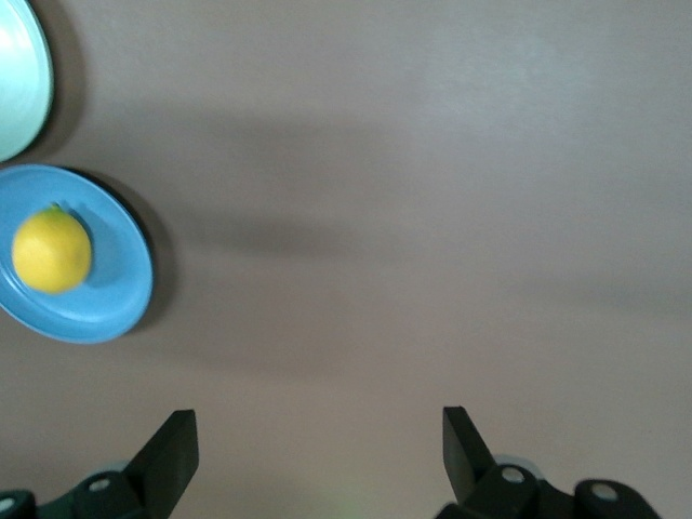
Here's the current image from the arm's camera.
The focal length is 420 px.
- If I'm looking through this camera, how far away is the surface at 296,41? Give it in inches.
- around 14 in
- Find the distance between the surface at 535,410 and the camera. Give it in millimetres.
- around 483 mm
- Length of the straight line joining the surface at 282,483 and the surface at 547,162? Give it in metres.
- around 0.50 m
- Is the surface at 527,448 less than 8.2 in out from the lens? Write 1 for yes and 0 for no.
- 0
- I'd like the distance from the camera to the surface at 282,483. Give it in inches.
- around 22 in
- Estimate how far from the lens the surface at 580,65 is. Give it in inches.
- around 14 in
